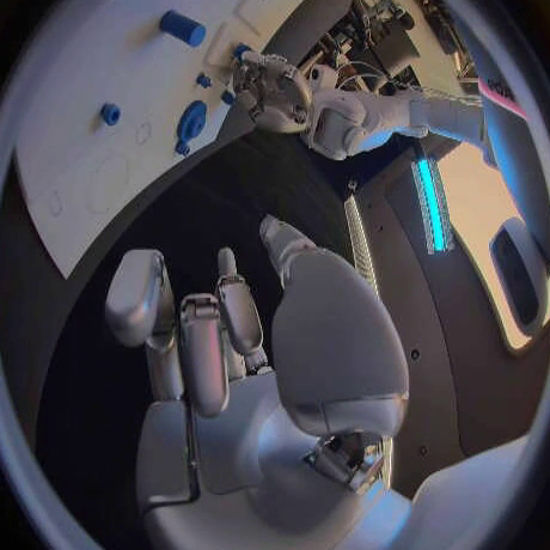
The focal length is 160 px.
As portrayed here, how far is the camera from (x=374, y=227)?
1.99 meters

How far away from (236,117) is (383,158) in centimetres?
298.7

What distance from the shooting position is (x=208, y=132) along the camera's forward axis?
29.1cm

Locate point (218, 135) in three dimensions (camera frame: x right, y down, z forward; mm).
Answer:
(-150, -299, 357)

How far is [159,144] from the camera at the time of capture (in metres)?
0.17

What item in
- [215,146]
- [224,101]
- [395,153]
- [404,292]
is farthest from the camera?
[395,153]

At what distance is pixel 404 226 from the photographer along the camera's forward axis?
1.54m

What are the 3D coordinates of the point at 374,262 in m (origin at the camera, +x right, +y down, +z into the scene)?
(1.226, -0.128, 1.771)

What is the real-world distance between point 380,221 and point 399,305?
107.8 centimetres

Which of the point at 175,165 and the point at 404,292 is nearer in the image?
the point at 175,165

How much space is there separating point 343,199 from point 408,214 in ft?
4.24

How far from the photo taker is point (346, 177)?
2546 mm

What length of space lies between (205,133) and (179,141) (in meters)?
0.10

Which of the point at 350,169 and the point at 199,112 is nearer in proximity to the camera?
the point at 199,112

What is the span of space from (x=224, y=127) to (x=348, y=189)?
2.84 meters

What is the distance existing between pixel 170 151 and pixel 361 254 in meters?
2.22

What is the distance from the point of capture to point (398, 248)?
5.036ft

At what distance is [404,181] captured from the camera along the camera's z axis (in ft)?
5.69

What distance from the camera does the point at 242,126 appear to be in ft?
1.55

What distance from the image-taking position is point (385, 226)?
1.82m

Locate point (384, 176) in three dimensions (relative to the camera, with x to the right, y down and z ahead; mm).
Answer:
(1831, -1330, 2167)

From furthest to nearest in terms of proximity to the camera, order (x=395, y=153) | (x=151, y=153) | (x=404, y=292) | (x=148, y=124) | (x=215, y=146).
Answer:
(x=395, y=153)
(x=404, y=292)
(x=215, y=146)
(x=151, y=153)
(x=148, y=124)

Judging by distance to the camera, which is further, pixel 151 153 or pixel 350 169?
pixel 350 169
